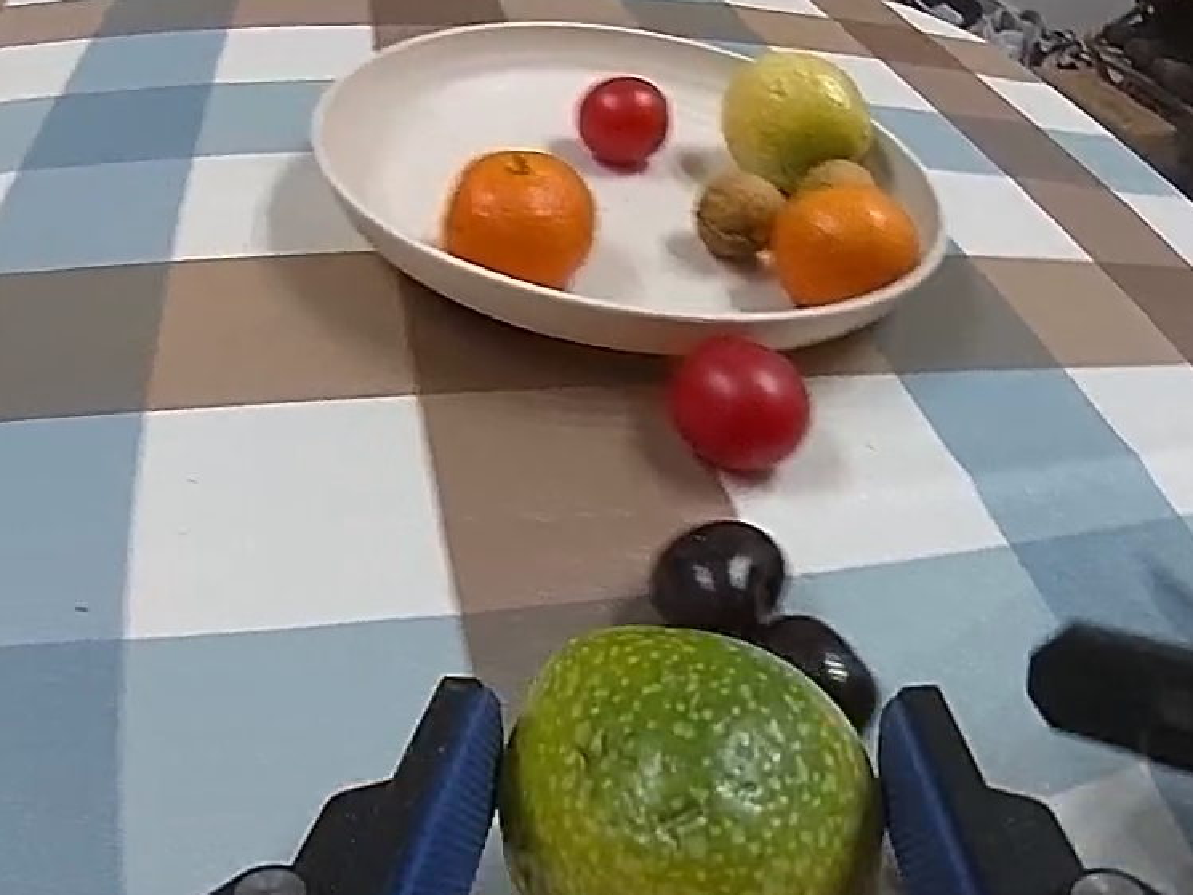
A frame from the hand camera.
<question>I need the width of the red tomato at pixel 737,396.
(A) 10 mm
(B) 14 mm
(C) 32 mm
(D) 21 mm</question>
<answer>(C) 32 mm</answer>
